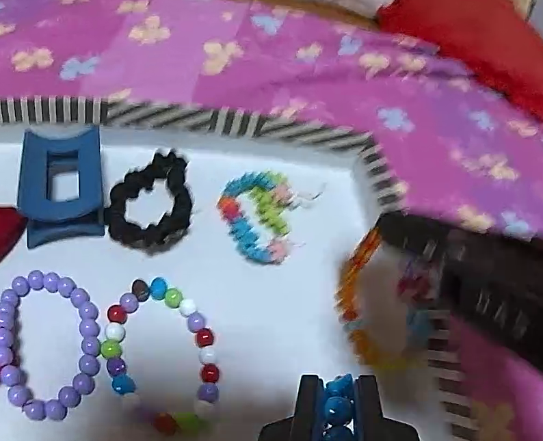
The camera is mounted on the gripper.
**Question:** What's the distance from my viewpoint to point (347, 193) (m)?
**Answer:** Around 0.293 m

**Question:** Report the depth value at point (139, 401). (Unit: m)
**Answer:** Around 0.172 m

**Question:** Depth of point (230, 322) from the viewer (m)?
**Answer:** Around 0.210 m

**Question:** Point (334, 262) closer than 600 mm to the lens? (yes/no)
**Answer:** Yes

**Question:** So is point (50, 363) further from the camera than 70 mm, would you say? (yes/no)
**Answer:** Yes

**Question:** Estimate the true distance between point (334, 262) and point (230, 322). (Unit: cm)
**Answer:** Around 7.7 cm

